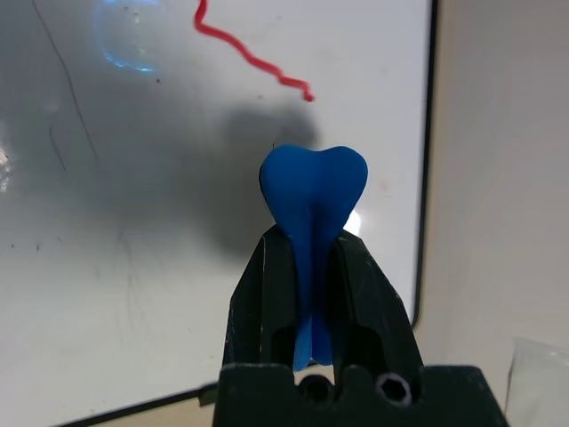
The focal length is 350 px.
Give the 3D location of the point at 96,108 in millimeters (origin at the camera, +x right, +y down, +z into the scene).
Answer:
(-61, -35, 115)

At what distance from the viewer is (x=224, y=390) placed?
0.196 feet

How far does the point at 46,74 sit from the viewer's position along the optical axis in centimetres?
10.9

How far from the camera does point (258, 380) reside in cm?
6.2

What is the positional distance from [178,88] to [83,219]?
0.06m

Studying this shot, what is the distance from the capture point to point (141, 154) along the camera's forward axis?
0.12 meters

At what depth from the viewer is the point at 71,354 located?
0.449 feet

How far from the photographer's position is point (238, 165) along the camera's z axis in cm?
13.3

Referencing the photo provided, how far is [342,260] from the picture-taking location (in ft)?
0.32

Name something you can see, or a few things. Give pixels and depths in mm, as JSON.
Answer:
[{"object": "eraser", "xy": [313, 191], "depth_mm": 108}, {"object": "red squiggle", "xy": [250, 58], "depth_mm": 123}]

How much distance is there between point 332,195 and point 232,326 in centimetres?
5.0

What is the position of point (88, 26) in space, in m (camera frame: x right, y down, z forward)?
(-0.060, -0.058, 0.108)

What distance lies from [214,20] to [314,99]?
44 mm

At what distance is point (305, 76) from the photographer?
12.9 centimetres
